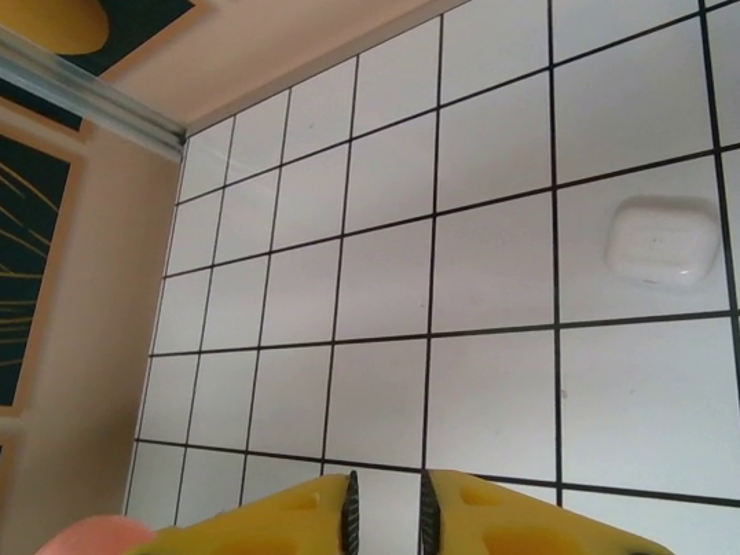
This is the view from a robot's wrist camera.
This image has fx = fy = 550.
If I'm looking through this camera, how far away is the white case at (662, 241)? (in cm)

30.9

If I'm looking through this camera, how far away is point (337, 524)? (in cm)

6.9

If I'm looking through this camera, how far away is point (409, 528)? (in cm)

38.2

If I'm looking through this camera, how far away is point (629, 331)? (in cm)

32.5

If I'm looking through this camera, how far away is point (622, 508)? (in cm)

30.1

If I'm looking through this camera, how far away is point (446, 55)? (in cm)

48.5

